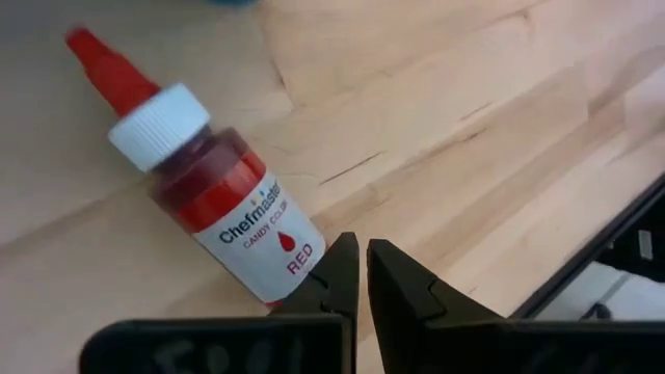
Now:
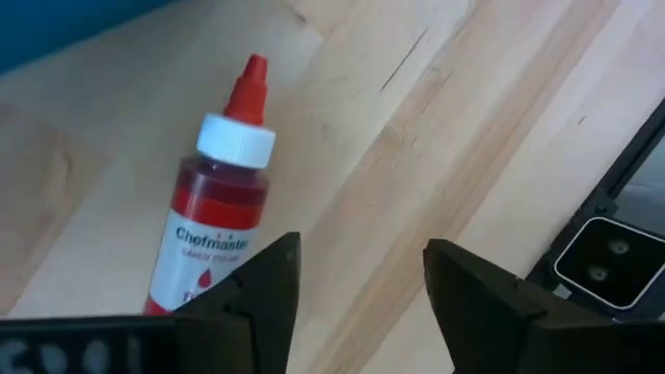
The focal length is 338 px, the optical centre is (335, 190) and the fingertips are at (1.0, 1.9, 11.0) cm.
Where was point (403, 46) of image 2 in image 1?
[358, 155]
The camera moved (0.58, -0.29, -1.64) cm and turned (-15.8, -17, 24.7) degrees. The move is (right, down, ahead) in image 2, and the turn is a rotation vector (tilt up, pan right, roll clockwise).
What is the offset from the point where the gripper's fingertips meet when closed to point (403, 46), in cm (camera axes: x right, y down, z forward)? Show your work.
In image 1: (358, 155)
Lens distortion: small
With the camera's turn undone = (358, 155) rotated by (15.8, 17, -24.7) degrees = (425, 21)
Disparity in y = 21 - 46 = -25 px
Pixels from centre = 21 - 190 = -169 px
Depth = (focal length · move down - pixels from centre · move ahead) / disparity = (338 · (-0.29) - (-169) · (-1.64)) / (-25) = (-98.02 - 277.16) / (-25) = -375.18 / (-25) = 15.0 cm
Right of the camera = (x - centre x) · depth / focal length = (403 - 335) · 15.0 / 338 = 3.0 cm
Down from the camera = (y - centre y) · depth / focal length = (46 - 190) · 15.0 / 338 = -6.4 cm
Offset = (right, down, depth) - fingertips = (3.0, -6.4, 15.0) - (1.0, 1.9, 11.0) = (2.0, -8.3, 4.0) cm
Between the fingers? no
